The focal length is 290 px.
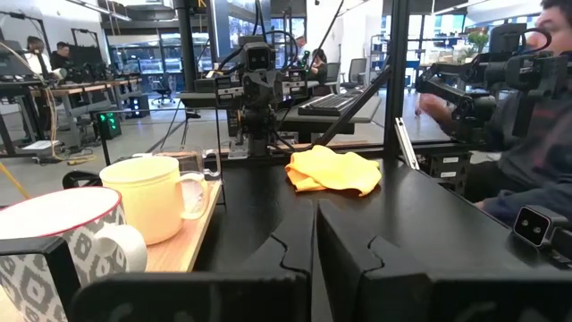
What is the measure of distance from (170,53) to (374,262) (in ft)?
16.32

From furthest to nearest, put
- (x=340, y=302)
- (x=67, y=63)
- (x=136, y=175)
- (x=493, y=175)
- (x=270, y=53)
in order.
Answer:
(x=67, y=63)
(x=493, y=175)
(x=270, y=53)
(x=136, y=175)
(x=340, y=302)

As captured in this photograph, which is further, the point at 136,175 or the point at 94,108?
the point at 94,108

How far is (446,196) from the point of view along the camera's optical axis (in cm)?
52.7

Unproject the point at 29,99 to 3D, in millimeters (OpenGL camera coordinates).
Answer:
(-3060, 759, -3380)

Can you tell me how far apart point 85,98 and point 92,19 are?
4.307 ft

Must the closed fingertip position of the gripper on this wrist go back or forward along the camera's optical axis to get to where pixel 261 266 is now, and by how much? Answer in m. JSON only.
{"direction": "back", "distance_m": 0.050}

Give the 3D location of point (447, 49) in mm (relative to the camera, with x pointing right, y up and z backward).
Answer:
(2234, 1607, -4030)

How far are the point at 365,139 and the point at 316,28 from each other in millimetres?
3911

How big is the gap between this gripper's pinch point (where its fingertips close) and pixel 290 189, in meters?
0.47

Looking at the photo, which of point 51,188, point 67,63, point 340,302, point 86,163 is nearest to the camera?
point 340,302

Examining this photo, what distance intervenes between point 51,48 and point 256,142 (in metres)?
4.37

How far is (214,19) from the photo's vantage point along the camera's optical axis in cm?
102.9

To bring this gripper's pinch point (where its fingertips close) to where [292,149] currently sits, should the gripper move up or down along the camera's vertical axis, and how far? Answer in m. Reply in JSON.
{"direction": "up", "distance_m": 0.057}

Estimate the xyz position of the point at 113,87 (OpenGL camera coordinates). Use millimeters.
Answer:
(-2513, 1107, -4137)

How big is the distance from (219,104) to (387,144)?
0.45 m

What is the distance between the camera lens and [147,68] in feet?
14.38

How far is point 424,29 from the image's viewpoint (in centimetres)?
408.6

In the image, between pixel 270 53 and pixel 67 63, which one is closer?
pixel 270 53

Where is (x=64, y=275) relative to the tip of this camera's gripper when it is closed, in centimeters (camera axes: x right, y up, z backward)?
(-10.5, -2.9, -1.2)

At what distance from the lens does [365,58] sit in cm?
444.1

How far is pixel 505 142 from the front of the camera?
30.21 inches

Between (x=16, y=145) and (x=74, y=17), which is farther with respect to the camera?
(x=74, y=17)

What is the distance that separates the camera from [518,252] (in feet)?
1.21

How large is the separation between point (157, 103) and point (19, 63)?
1603 millimetres

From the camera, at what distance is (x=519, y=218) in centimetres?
39.4

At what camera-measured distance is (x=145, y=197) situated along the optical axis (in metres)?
0.30
